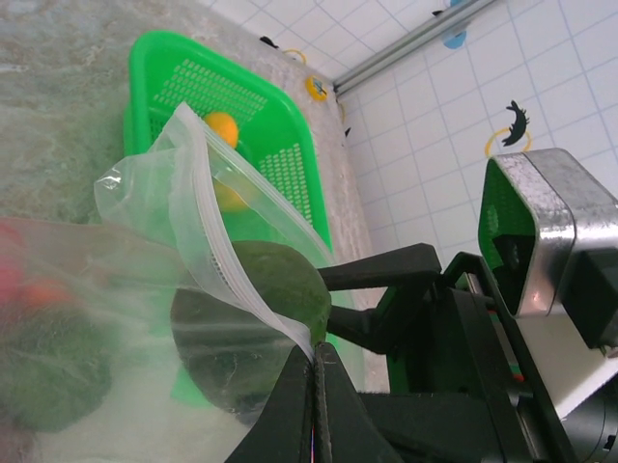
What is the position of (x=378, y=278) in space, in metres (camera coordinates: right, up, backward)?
(0.030, -0.019, -0.163)

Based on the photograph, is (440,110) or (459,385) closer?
(459,385)

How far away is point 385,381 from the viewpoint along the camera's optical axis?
697mm

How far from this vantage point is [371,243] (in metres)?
0.807

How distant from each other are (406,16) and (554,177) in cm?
78.1

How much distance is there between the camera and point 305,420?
0.204 ft

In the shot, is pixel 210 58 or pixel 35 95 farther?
pixel 210 58

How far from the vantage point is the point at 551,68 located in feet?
2.214

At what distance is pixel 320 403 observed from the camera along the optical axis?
0.221ft

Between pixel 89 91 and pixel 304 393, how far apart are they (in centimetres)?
45.7

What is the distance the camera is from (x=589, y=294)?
99mm

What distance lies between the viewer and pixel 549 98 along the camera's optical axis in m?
0.676

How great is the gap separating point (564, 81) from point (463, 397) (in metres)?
0.752

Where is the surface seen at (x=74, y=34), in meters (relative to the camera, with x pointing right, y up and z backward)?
(-0.259, 0.222, -0.417)

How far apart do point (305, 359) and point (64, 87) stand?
0.437 metres

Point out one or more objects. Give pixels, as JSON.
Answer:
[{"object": "pale zipper strip", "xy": [218, 253]}]

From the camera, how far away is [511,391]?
12.2 cm

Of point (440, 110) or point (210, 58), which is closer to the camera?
point (210, 58)
